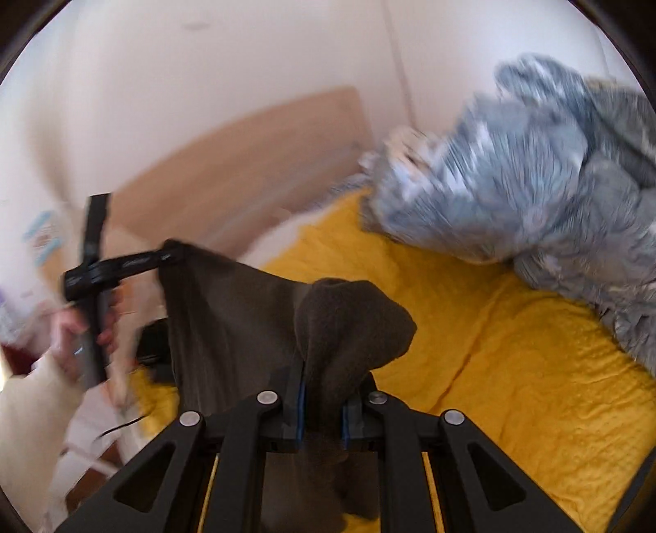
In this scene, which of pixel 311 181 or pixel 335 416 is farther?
pixel 311 181

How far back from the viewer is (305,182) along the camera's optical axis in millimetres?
966

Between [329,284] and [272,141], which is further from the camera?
[272,141]

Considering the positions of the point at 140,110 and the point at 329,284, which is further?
the point at 140,110

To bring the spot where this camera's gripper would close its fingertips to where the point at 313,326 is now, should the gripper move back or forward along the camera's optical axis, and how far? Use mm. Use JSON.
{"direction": "back", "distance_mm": 27}

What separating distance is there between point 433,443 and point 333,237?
0.564m

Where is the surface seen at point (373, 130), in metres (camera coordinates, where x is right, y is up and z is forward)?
(0.270, 0.774, 1.089)

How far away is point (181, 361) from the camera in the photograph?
0.931ft

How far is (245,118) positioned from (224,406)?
853mm

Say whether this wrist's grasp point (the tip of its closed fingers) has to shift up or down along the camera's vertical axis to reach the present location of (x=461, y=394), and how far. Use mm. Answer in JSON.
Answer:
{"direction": "down", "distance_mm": 99}

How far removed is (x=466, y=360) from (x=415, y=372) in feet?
0.238

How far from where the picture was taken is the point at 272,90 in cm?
74.7

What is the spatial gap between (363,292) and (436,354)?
26.1 centimetres

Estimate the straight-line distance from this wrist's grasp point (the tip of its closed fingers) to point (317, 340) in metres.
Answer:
0.033

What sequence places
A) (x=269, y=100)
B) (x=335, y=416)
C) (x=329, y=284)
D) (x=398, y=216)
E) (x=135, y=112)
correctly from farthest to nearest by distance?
(x=269, y=100)
(x=135, y=112)
(x=398, y=216)
(x=329, y=284)
(x=335, y=416)

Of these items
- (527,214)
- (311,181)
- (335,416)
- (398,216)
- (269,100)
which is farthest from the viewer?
(311,181)

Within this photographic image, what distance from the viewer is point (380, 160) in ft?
1.566

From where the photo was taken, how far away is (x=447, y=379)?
0.270m

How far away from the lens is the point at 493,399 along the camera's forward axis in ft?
0.745

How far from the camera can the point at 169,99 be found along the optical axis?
1.733ft

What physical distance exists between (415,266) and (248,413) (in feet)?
1.408

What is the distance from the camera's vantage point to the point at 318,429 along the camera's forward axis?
0.092 meters

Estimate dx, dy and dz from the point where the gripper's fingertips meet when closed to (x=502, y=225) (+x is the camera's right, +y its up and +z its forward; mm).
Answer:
(166, 89, 54)

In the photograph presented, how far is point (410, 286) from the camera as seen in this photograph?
41.6 cm

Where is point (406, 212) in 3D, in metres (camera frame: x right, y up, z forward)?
(0.091, 0.074, 0.250)

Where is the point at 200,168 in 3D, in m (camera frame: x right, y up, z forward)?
(-0.378, 0.359, 0.669)

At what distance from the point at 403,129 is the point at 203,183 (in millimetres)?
609
